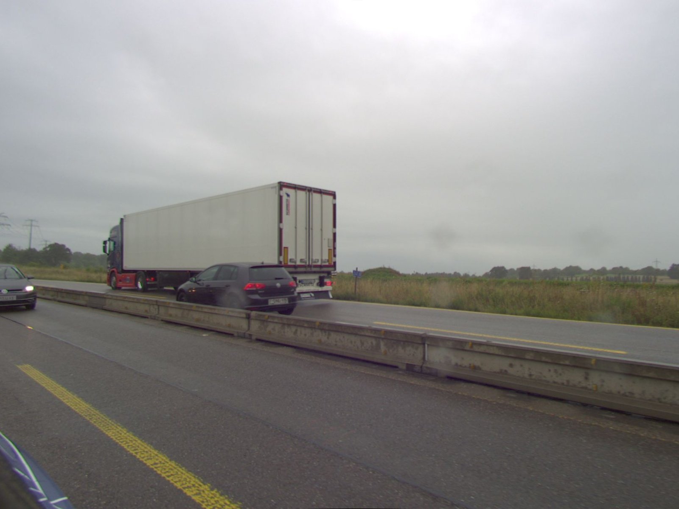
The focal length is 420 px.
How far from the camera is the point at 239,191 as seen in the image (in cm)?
1561

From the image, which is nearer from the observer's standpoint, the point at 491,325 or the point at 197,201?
the point at 491,325

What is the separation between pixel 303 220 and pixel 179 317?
464 centimetres

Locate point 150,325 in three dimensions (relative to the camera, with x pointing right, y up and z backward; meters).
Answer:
(-4.48, -1.65, -10.33)

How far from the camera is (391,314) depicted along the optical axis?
11962 millimetres

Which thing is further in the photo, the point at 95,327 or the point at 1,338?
the point at 95,327

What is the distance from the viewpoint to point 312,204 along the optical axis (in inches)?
509

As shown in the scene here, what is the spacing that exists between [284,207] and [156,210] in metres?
9.72

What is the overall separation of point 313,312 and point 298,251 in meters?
4.46

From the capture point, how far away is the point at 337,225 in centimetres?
1365

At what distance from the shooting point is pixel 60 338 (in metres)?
8.53

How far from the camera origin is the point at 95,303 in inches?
560

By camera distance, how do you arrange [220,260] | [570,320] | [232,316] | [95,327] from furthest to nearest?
[220,260]
[570,320]
[95,327]
[232,316]

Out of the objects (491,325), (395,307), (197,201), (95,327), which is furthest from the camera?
(197,201)

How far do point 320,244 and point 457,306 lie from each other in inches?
199

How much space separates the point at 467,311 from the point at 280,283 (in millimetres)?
5991

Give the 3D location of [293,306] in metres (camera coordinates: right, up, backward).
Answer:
(-0.94, -1.06, -8.91)

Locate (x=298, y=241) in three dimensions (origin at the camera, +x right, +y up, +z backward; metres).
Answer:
(-1.25, 0.39, -13.21)

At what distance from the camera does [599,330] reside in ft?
28.6

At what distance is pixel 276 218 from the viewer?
46.0 ft

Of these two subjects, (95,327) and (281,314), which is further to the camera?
(95,327)

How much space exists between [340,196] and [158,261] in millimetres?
10896

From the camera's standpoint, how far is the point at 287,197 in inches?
537
